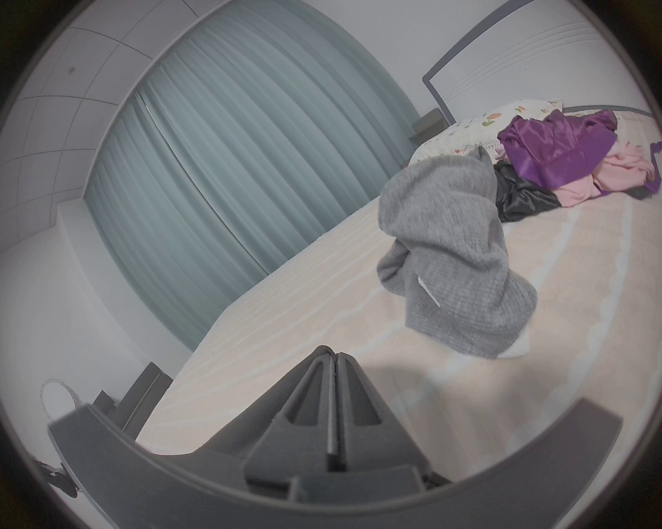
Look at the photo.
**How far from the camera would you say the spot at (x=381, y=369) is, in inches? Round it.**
It's about 6in away.

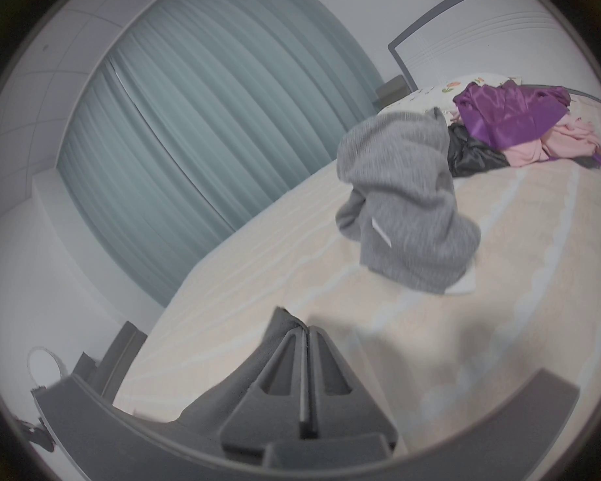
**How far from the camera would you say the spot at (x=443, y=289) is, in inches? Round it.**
It's about 4in away.

